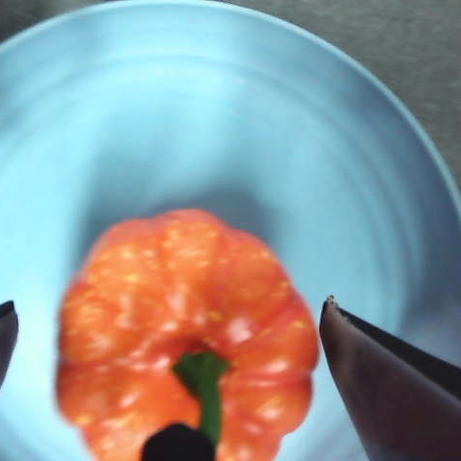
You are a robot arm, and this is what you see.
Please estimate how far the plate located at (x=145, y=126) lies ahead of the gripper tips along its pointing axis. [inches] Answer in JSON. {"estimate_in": 2.1}
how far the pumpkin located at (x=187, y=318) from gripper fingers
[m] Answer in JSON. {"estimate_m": 0.027}
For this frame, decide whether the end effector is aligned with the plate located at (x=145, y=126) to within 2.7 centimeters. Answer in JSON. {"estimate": false}
